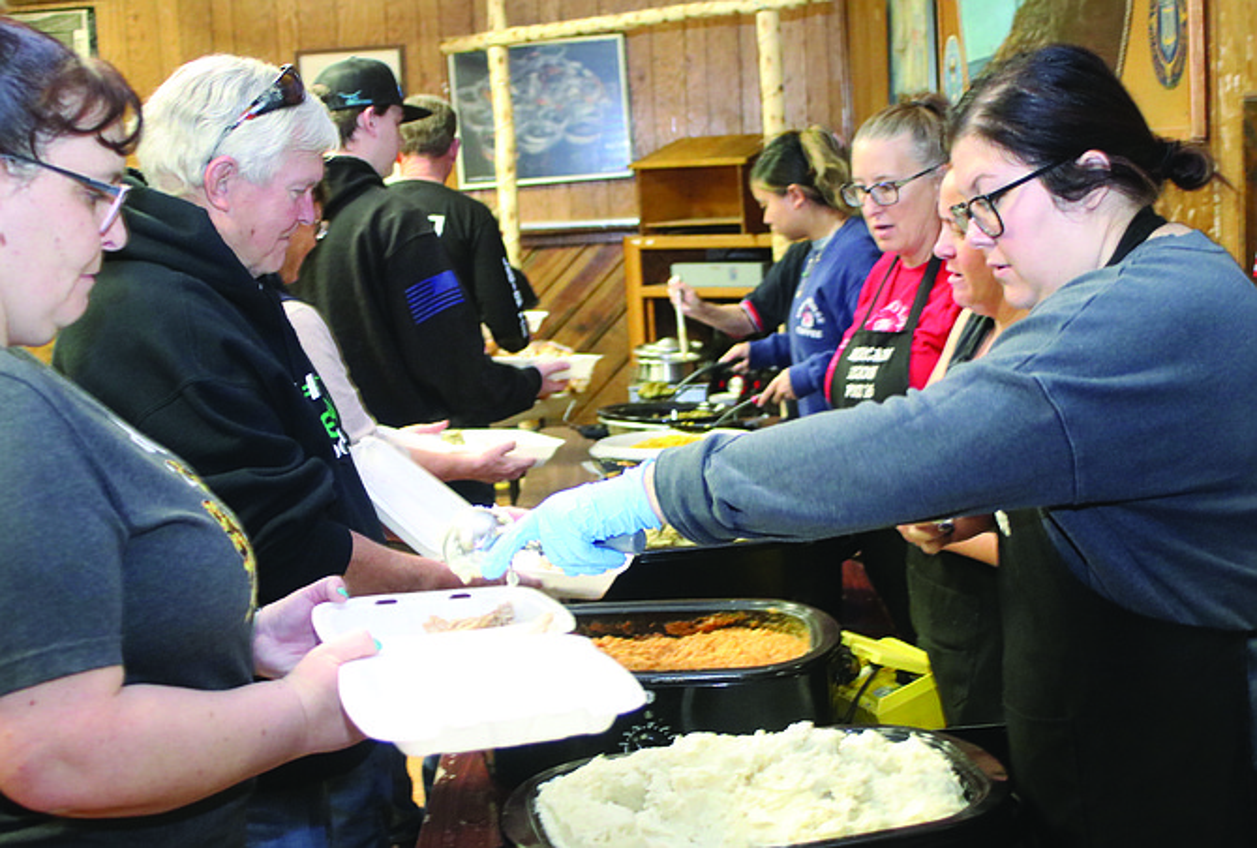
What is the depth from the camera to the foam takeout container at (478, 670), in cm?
104.9
